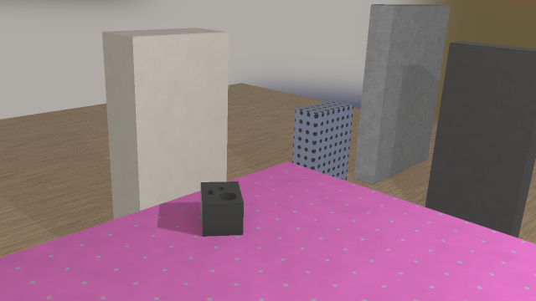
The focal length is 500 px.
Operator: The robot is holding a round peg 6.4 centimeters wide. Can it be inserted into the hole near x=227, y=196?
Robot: No
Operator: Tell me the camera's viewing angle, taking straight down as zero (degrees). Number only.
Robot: 72
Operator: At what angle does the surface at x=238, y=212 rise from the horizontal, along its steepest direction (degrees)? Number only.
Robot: 90
